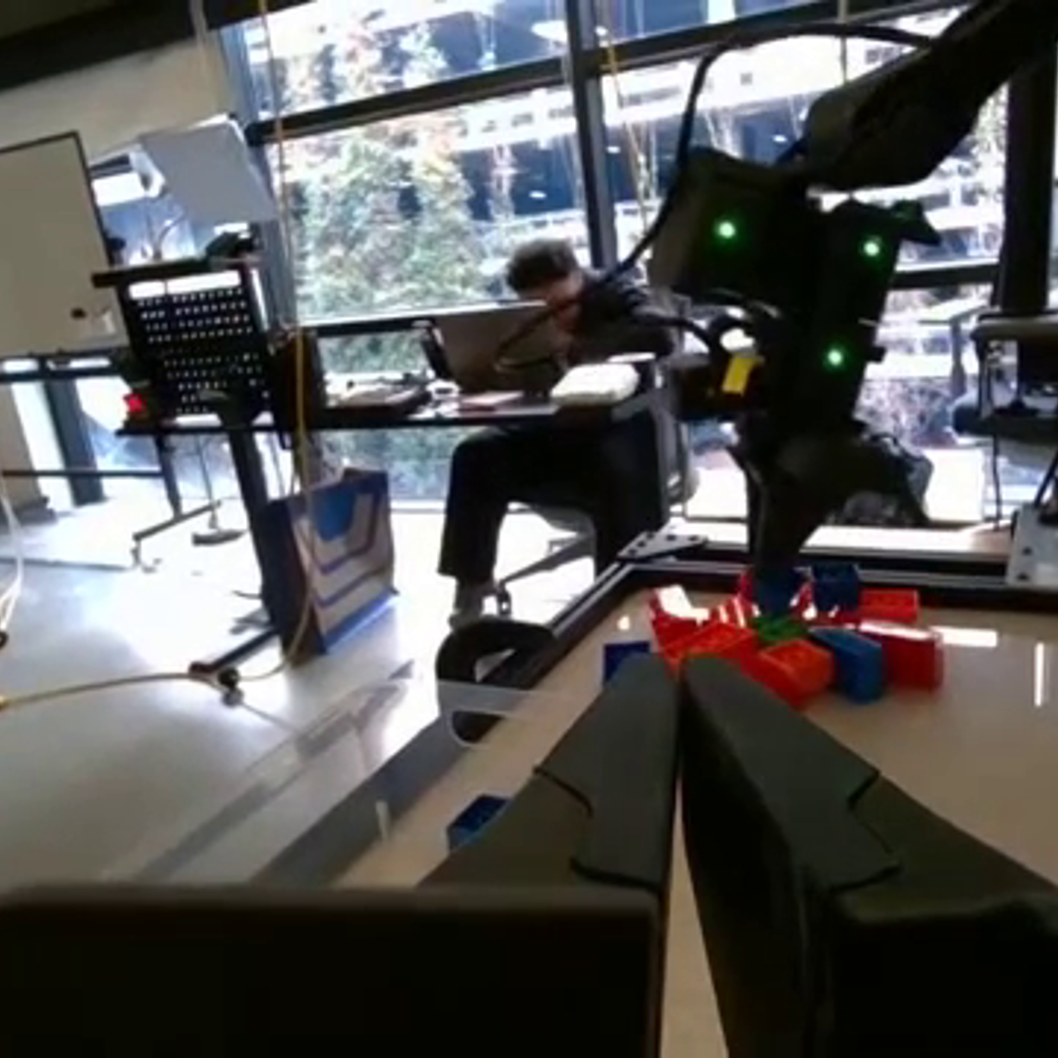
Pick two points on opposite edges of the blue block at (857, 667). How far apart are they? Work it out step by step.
Actual size ≈ 4.7 cm
Endpoints: (839, 630), (875, 701)
Size in the image = sqrt((875 - 839)^2 + (701 - 630)^2) = 80 px
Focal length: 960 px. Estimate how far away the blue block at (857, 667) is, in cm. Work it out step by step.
Depth = focal length * actual size / size in the image = 960 * 4.7 / 80 = 56.4 cm
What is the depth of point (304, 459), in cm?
269.6
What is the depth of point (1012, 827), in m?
0.434
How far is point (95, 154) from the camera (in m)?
3.899
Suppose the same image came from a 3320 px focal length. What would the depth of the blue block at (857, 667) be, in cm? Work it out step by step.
Depth = focal length * actual size / size in the image = 3320 * 4.7 / 80 = 195.1 cm
